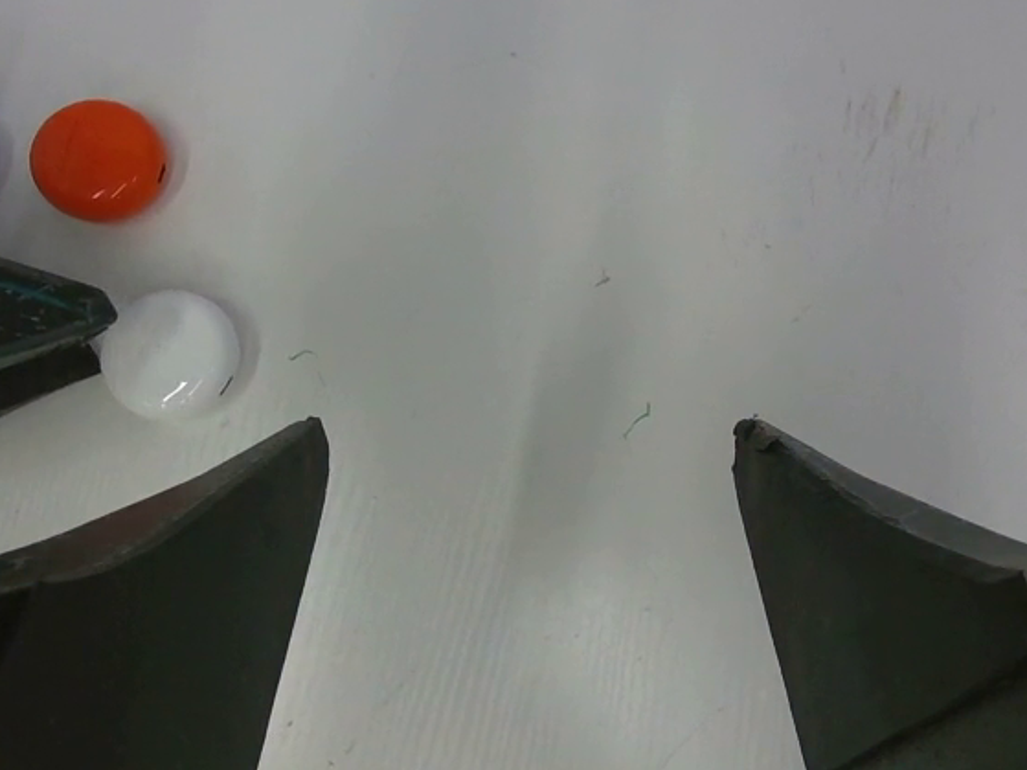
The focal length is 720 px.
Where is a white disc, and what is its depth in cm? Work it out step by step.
Location: (173, 346)
Opposite edges: (139, 414), (198, 296)
Apparent span = sqrt((198 - 139)^2 + (414 - 296)^2) = 132 px
Actual span: about 5.0 cm
Distance = focal length * actual span / apparent span = 720 * 5.0 / 132 = 27.3 cm
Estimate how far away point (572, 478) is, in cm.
28.0
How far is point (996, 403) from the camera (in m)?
0.293
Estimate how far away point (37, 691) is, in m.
0.063
